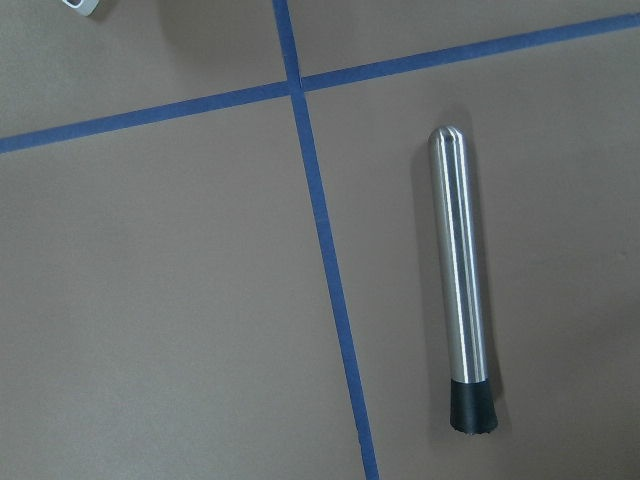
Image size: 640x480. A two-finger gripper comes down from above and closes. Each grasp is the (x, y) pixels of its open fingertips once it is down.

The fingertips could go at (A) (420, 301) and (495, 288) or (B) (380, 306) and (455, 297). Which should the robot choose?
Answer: A

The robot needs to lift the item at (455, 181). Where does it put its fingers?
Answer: [[423, 282], [489, 275]]

